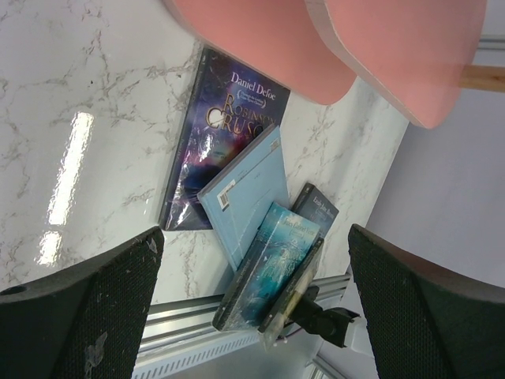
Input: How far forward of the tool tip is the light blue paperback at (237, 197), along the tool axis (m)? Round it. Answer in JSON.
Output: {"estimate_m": 0.17}
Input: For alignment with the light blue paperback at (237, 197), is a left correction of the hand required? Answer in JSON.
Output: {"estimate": true}
